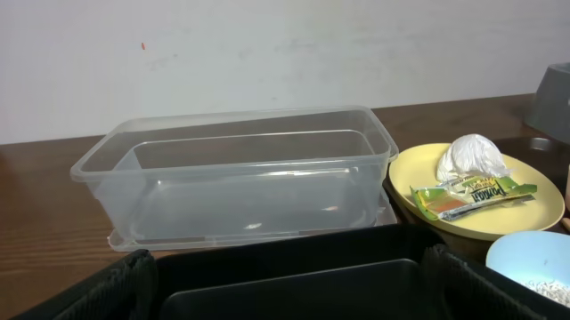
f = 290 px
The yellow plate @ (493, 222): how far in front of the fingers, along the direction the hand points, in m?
0.182 metres
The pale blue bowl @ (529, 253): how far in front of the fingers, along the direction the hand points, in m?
0.114 metres
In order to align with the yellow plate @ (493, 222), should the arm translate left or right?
Right
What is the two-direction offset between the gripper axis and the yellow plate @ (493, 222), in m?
Right: 0.227 metres, down: 0.128 metres
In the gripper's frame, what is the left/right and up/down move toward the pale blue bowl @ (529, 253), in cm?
Right: 20.8 centimetres, down: 10.7 centimetres
